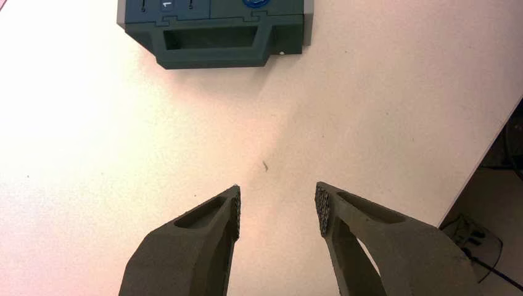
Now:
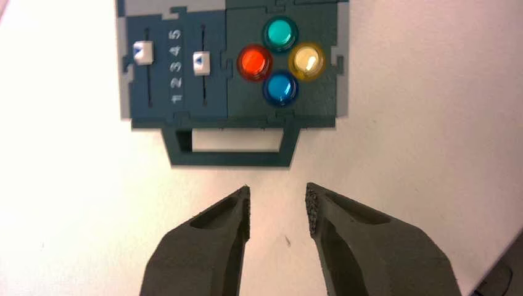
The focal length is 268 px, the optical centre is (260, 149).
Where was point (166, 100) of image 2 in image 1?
[158, 4]
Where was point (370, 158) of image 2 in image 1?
[343, 84]
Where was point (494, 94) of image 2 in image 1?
[451, 25]
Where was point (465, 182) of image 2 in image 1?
[432, 105]
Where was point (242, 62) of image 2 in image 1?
out of view
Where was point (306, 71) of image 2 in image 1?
out of view
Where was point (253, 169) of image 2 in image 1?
[235, 97]
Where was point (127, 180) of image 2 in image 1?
[117, 110]
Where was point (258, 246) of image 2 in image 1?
[236, 171]
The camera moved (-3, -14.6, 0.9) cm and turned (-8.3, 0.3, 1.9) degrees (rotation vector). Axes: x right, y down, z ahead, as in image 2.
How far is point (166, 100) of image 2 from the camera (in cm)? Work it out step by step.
Match in image 1: (158, 4)
Lens distortion: small
With the camera's turn undone = (158, 4) rotated by (8.3, -0.3, -1.9) degrees = (141, -47)
Disparity in y = -47 − 100 = -147 px
Pixels from centre = -47 − 149 = -196 px
Depth = (focal length × move down − pixels from centre × move ahead) ÷ disparity = (268 × (-14.6) − (-196) × 0.9) ÷ (-147) = (-3912.8 − (-176.4)) ÷ (-147) = -3736.4 ÷ (-147) = 25.4 cm
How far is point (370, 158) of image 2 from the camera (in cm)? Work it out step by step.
Match in image 1: (343, 84)
Lens distortion: small
With the camera's turn undone = (343, 84) rotated by (8.3, -0.3, -1.9) degrees = (342, 38)
Disparity in y = 38 − 158 = -120 px
Pixels from centre = 38 − 149 = -111 px
Depth = (focal length × move down − pixels from centre × move ahead) ÷ disparity = (268 × (-14.6) − (-111) × 0.9) ÷ (-120) = (-3912.8 − (-99.9)) ÷ (-120) = -3812.9 ÷ (-120) = 31.8 cm
